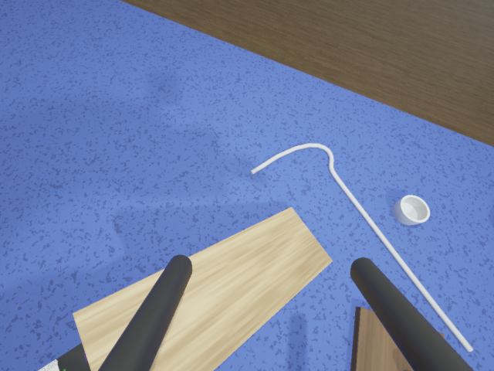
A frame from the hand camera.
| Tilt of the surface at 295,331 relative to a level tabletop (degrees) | 0 |
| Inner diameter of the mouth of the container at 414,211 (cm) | 2.8 |
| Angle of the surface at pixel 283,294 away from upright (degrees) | 63 |
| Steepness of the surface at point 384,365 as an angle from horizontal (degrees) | 0 |
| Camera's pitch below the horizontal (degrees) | 64 |
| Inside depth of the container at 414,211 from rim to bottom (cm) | 1.5 |
